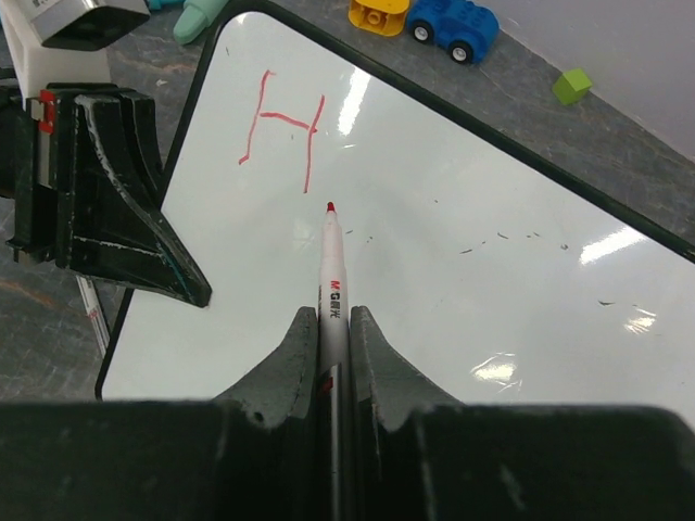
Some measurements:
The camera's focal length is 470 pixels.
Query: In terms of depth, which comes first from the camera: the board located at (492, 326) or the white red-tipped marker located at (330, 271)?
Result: The white red-tipped marker, I think.
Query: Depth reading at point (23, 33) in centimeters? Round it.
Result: It's 21 cm away.
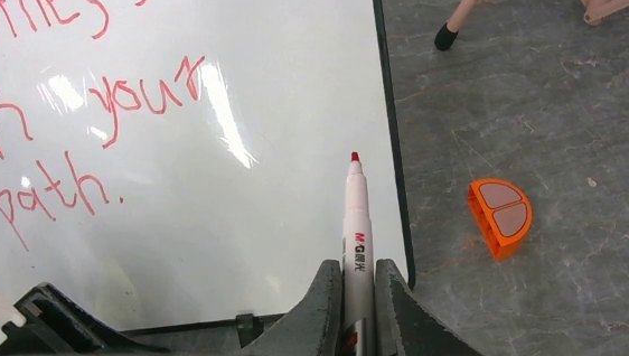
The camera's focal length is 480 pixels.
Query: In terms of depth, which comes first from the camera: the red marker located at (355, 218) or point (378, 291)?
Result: Point (378, 291), I think.
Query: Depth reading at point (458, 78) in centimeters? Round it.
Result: It's 50 cm away.
